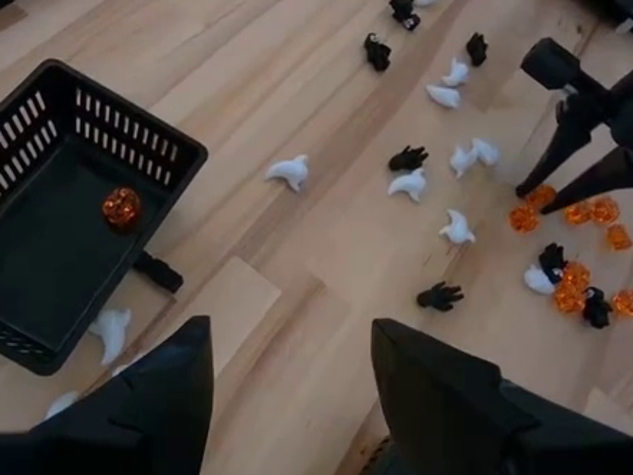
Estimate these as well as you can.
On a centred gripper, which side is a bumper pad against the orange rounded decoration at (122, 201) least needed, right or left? right
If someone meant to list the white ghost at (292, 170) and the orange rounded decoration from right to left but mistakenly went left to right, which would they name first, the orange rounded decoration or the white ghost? the orange rounded decoration
